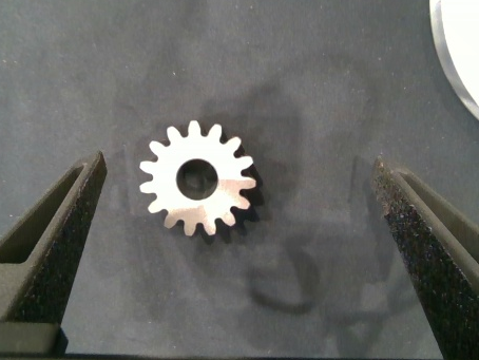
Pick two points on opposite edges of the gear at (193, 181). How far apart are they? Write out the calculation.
Actual span ≈ 3.6 cm
Edges: (167, 210), (235, 137)
Apparent span = √((235 − 167)² + (210 − 137)²) = 100 px
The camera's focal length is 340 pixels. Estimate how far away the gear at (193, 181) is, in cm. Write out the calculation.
Depth = focal length × actual span / apparent span = 340 × 3.6 / 100 = 12.2 cm
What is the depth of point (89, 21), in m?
0.140
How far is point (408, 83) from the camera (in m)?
0.142
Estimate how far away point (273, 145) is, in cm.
14.6
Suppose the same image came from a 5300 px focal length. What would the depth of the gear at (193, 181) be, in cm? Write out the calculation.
Depth = focal length × actual span / apparent span = 5300 × 3.6 / 100 = 190.8 cm
